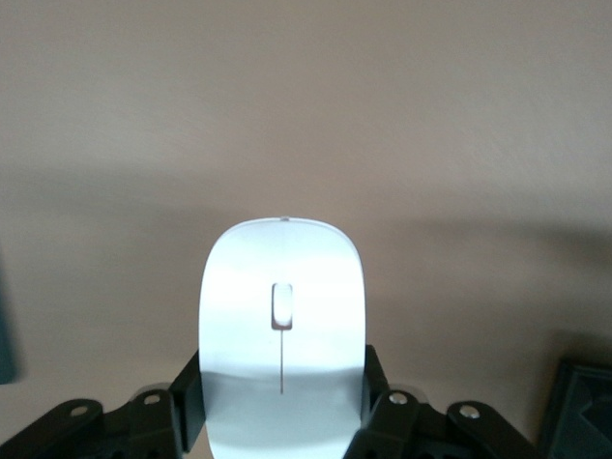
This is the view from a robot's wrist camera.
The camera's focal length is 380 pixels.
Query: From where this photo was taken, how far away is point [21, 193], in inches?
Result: Maybe 10.3 in.
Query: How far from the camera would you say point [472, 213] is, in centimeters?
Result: Its depth is about 24.7 cm.
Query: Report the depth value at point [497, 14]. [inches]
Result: I'd estimate 9.0 in.
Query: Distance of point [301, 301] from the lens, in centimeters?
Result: That's 12.5 cm.
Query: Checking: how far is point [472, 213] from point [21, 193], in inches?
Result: Close to 12.1 in.
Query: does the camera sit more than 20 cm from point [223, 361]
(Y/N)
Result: N
